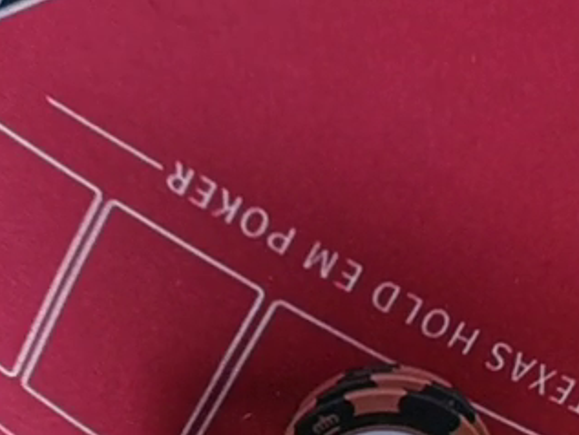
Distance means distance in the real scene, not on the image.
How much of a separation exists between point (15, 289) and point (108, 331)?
23 mm

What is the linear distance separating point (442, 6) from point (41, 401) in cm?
11.4

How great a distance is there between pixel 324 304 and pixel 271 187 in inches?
0.93

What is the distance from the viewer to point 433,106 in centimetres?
11.1

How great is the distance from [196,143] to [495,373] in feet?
0.234

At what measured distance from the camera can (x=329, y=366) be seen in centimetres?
11.4

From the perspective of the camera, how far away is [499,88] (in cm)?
11.0

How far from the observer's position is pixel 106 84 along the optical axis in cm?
11.8

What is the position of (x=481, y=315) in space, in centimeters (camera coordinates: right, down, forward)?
(3.5, 1.8, 11.1)

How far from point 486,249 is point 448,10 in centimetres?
4.6

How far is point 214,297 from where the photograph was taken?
0.116m

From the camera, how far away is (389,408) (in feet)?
0.325

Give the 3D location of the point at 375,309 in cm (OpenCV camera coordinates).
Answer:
(1.6, 1.7, 11.3)

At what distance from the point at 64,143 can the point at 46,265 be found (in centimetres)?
2.5

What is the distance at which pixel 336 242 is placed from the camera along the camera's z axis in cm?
11.3

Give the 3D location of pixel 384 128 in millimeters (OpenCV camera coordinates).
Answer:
(17, -16, 112)

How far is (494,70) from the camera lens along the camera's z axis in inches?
4.32

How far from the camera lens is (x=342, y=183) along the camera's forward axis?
0.113 meters
